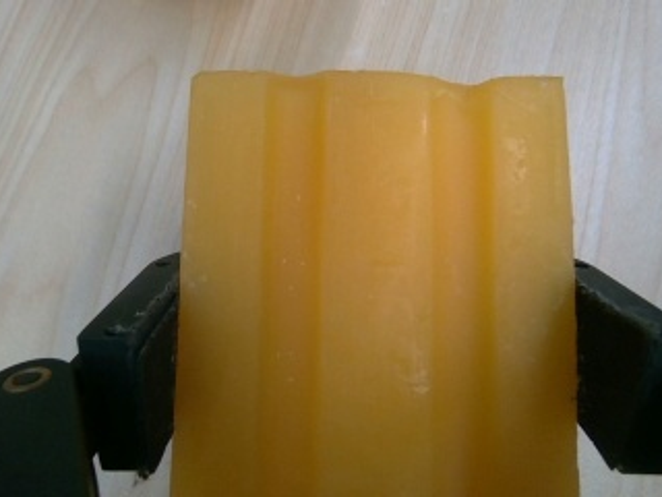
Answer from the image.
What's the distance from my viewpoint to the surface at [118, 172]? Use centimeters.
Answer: Approximately 14.8 cm
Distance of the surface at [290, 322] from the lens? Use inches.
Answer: Approximately 2.9 in
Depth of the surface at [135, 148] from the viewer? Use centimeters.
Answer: Approximately 14.9 cm
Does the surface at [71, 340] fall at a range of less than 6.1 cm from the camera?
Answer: No
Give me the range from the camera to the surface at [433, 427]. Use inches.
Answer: Approximately 2.8 in
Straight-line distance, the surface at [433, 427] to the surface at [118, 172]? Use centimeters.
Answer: Approximately 12.7 cm
